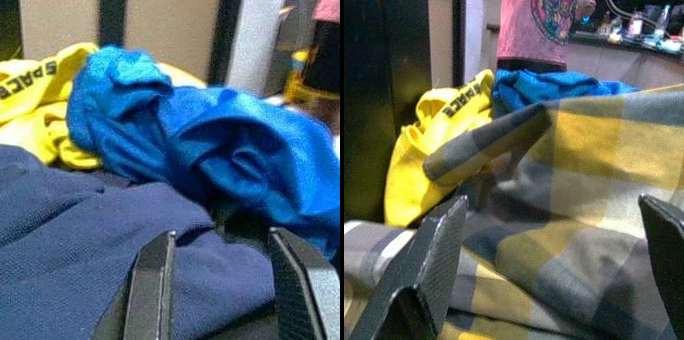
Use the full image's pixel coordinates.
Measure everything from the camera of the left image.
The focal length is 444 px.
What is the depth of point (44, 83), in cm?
42.0
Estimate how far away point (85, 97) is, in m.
0.36
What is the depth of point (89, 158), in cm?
37.4
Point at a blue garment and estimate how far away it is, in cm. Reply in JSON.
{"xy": [228, 153], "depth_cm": 33.6}
